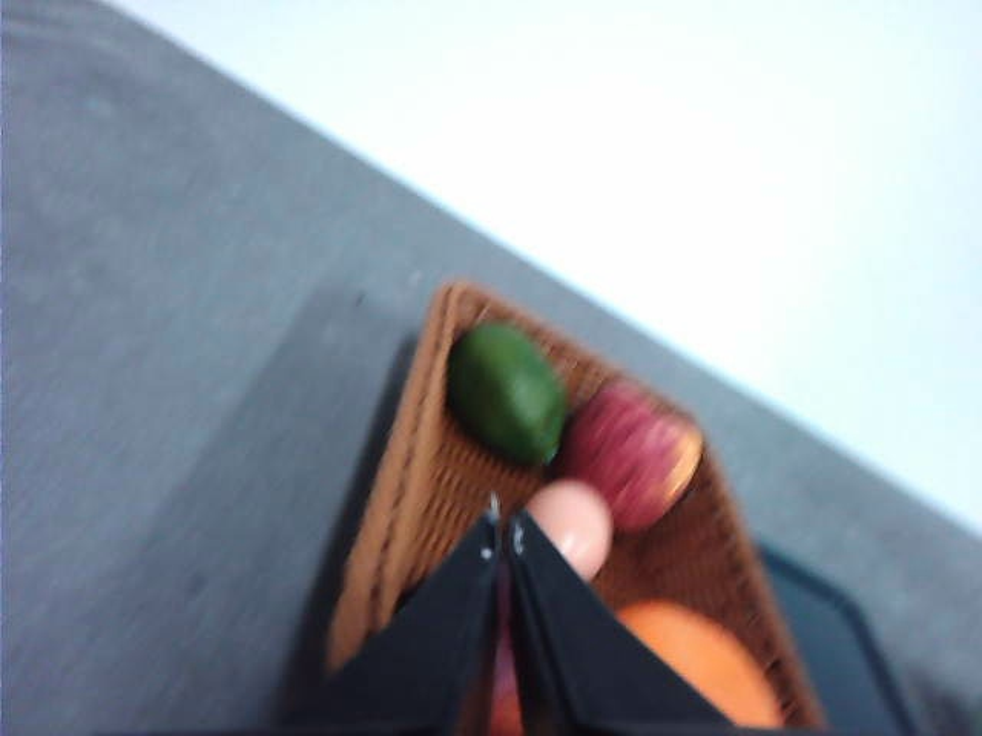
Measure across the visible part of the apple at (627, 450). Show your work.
Physical span ≈ 7.1 cm
Edges: (582, 407), (679, 501)
Span in pixels = √((679 − 582)² + (501 − 407)²) = 135 px
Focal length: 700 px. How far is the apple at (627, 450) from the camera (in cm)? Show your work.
Depth = focal length × physical span / span in pixels = 700 × 7.1 / 135 = 36.8 cm
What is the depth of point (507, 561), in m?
0.109
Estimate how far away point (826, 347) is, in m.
0.794
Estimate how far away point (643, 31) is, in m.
0.637
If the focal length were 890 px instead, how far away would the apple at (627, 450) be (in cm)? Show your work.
Depth = focal length × physical span / span in pixels = 890 × 7.1 / 135 = 46.8 cm
